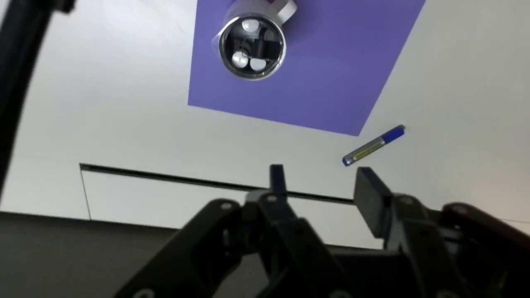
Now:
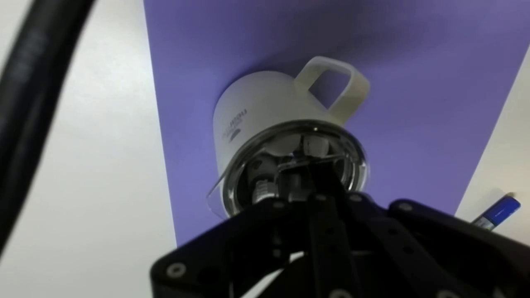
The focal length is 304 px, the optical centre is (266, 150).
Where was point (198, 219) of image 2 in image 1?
[204, 79]
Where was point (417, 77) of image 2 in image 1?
[344, 24]
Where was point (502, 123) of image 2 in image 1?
[398, 70]
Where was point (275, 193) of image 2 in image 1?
[243, 52]
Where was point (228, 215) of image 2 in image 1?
[219, 53]
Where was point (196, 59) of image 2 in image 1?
out of view
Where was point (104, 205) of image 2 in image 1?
[156, 54]
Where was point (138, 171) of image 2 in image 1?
[178, 38]
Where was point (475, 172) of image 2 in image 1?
[378, 101]
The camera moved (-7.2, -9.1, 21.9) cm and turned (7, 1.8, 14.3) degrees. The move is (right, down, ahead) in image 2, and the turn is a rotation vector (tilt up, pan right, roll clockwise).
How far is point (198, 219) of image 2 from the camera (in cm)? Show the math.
Match in image 1: (204, 79)
Lens distortion: small
Without the rotation = (204, 79) rotated by (-7, -1.8, -14.3) degrees = (184, 135)
Parallax in y = 135 - 219 = -84 px
Pixels from centre = 135 - 150 = -15 px
Depth = (focal length * move down - pixels from centre * move ahead) / parallax = (304 * (-9.1) - (-15) * 21.9) / (-84) = (-2766.4 - (-328.5)) / (-84) = -2437.9 / (-84) = 29.0 cm
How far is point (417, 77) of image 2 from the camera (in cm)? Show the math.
Match in image 1: (344, 24)
Lens distortion: small
Without the rotation = (344, 24) rotated by (-7, -1.8, -14.3) degrees = (303, 53)
Parallax in x = 303 - 417 = -114 px
Pixels from centre = 303 - 266 = 37 px
Depth = (focal length * move right - pixels from centre * move ahead) / parallax = (304 * (-7.2) - 37 * 21.9) / (-114) = (-2188.8 - 810.3) / (-114) = -2999.1 / (-114) = 26.3 cm
